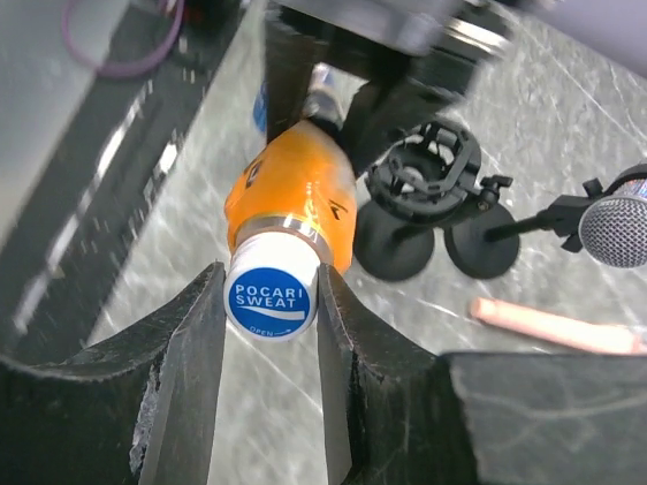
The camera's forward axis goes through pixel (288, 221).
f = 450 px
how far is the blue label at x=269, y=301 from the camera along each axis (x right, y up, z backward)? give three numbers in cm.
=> (-0.5, -2.5, -13.9)
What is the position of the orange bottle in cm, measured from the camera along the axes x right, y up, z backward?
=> (0.1, 0.5, -16.1)
